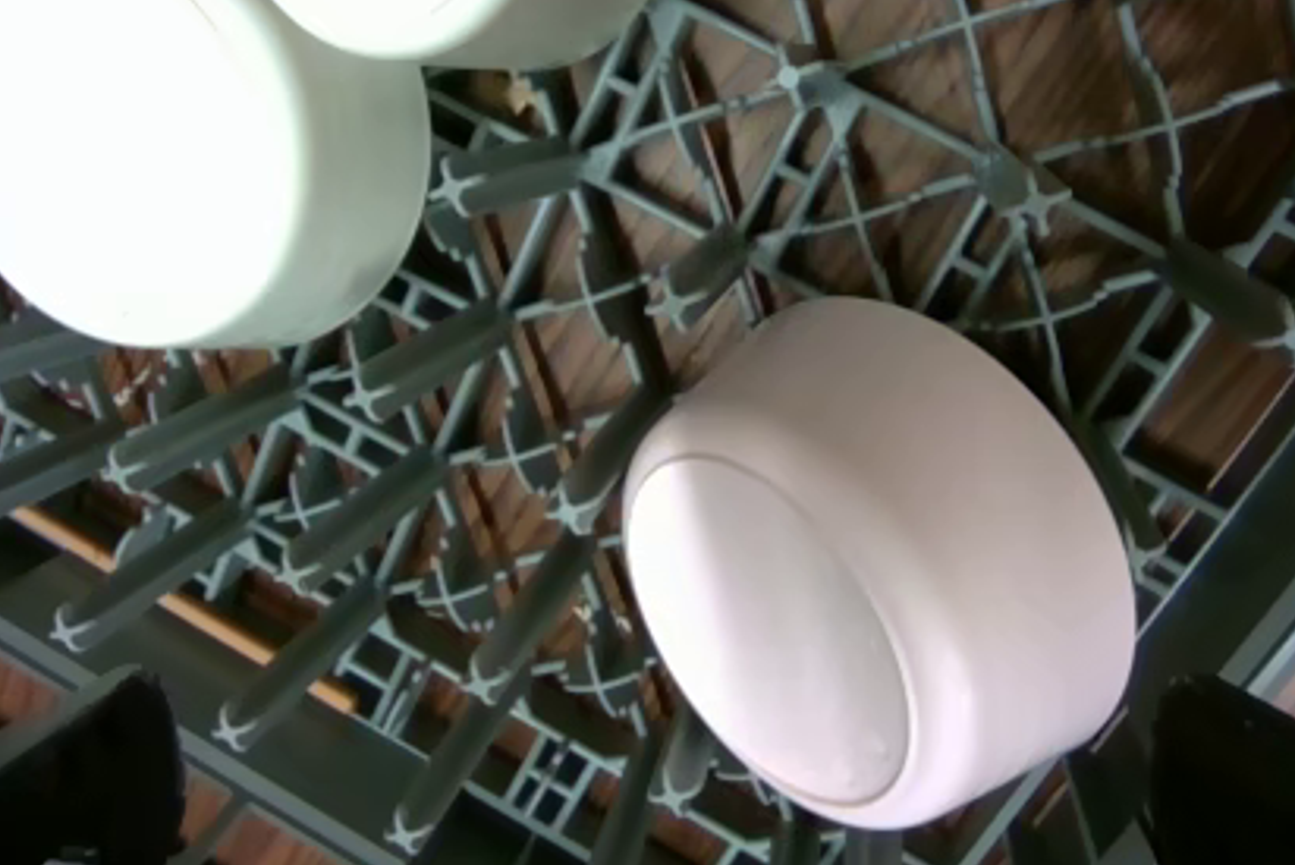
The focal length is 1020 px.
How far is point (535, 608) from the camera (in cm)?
27.1
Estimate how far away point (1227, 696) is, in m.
0.09
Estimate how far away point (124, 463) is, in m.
0.25
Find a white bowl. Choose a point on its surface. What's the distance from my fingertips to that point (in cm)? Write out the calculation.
Where the fingertips would meet: at (658, 726), depth ≈ 9.5 cm
White bowl: at (881, 570), depth ≈ 18.3 cm
Ahead = object depth - fingertip depth = 18.3 - 9.5 = 8.8 cm
Right of the fingertips ≈ 4.0 cm
Down from the fingertips ≈ 0.4 cm
Total distance = sqrt(ahead^2 + right^2 + down^2) = sqrt(8.8^2 + 4.0^2 + 0.4^2) = 9.7 cm
